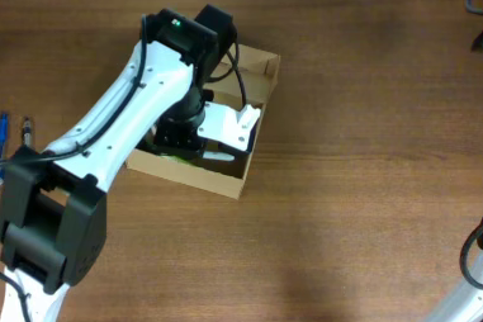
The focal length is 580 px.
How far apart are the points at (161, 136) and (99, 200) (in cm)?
27.6
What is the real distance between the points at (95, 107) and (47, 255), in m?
0.144
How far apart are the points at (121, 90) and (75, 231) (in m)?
0.143
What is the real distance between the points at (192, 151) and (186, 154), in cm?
0.7
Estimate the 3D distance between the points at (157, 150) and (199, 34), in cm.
19.8
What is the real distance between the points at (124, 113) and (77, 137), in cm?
5.0
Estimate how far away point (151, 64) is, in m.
0.576
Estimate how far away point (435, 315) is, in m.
0.649
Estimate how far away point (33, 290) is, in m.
0.562
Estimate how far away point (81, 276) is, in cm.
55.9
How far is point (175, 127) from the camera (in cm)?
73.4
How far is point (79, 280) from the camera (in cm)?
55.7
